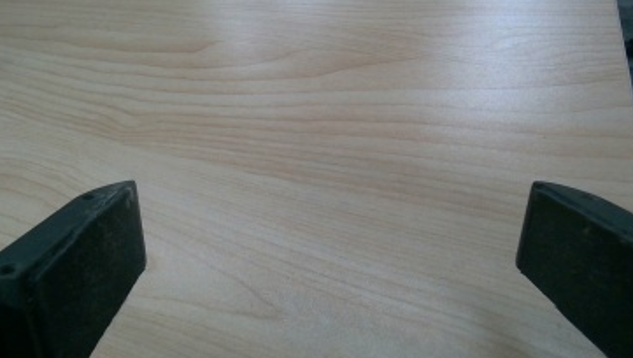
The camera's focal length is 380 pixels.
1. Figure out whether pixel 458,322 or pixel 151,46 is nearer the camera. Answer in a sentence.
Pixel 458,322 sits closer.
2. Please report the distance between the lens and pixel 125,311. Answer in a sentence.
That's 4.8 in.
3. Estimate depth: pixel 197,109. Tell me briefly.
Looks like 7.2 in.
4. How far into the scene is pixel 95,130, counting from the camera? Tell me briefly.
Looks like 7.2 in.
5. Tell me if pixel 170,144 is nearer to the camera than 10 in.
Yes.
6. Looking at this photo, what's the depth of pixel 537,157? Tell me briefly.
Maybe 5.6 in.
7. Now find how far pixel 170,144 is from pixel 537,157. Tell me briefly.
5.9 in or so.
